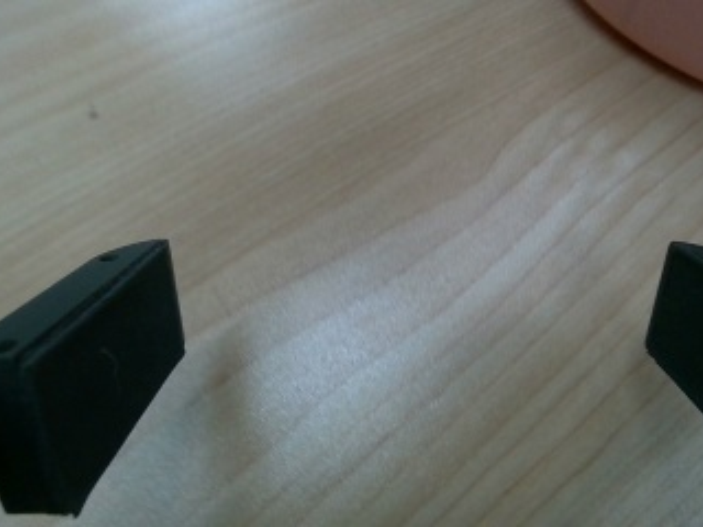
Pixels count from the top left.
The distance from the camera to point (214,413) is 10.8 cm.
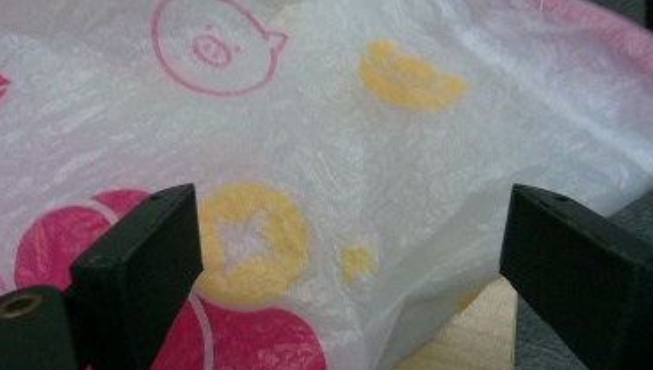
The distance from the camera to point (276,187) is 14.2 cm.
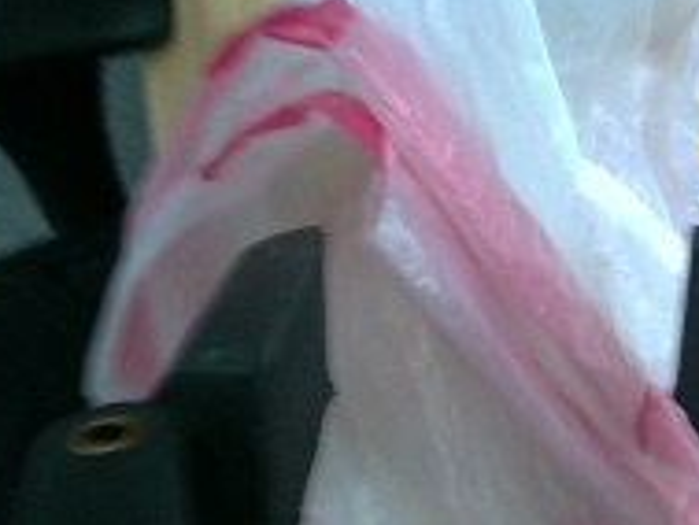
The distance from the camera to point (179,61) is 49.7 cm.
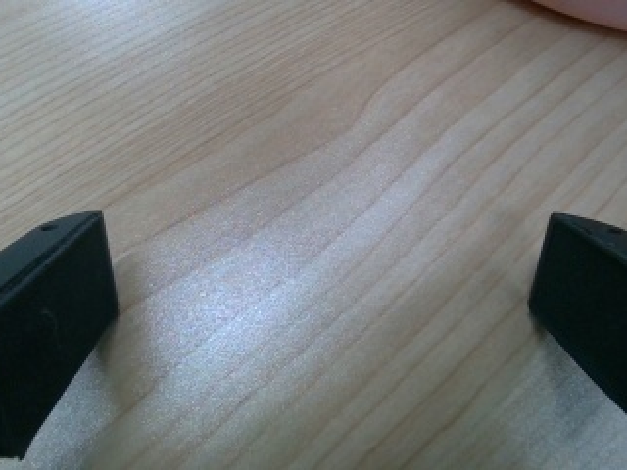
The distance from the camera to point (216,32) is 12.7 cm.
